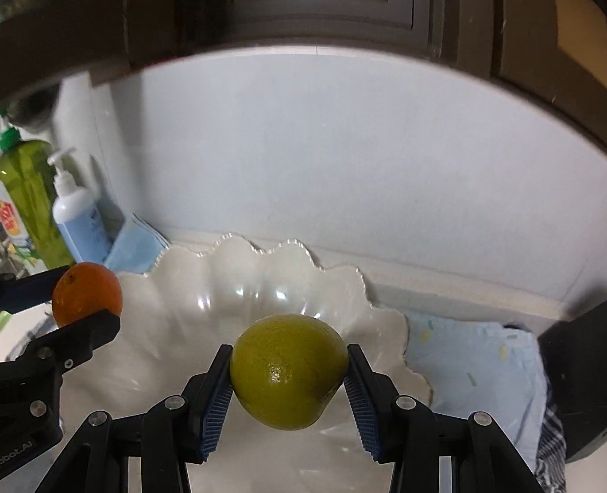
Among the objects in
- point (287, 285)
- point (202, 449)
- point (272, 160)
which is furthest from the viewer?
point (287, 285)

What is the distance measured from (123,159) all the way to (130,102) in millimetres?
71

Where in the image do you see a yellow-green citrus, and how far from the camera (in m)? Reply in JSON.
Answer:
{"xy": [289, 370], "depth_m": 0.084}

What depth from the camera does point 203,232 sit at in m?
0.294

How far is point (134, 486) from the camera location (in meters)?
0.105

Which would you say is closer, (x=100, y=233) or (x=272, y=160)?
(x=272, y=160)

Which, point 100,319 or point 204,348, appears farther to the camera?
point 204,348

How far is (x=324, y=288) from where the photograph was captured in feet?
0.793

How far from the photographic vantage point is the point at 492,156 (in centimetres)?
17.6

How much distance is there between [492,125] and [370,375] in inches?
8.05

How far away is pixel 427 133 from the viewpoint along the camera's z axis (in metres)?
0.183

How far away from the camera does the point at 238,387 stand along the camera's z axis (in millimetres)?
90

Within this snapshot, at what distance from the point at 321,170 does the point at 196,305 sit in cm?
17.6

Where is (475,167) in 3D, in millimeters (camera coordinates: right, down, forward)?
(141, -68, 187)

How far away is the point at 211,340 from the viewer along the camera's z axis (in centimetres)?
23.8

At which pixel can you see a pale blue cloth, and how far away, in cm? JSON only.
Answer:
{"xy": [476, 361], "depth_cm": 21.6}

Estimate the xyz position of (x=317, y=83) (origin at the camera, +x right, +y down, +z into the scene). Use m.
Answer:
(0.012, -0.124, 0.179)

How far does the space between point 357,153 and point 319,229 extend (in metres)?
0.084

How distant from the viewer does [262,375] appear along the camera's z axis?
0.085m
